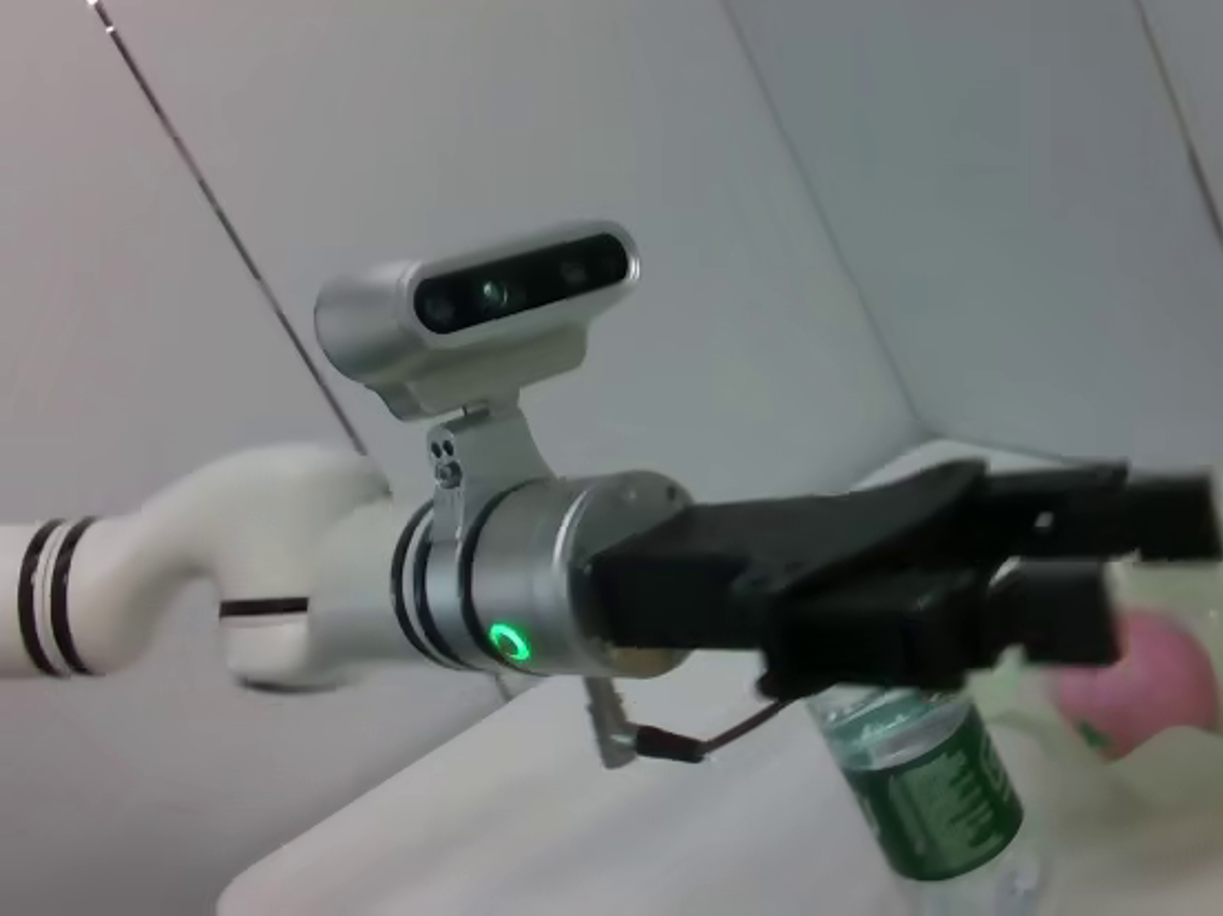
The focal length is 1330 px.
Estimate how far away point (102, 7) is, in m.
0.827
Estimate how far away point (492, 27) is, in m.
0.917
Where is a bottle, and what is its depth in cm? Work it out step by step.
Location: (929, 795)
Opposite edges: (873, 831), (1003, 766)
Span in the image = sqrt((1003 - 873)^2 + (831 - 766)^2) = 145 px
Actual span ≈ 5.7 cm
Depth = focal length * actual span / span in the image = 1330 * 5.7 / 145 = 52.3 cm
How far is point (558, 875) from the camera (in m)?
0.702
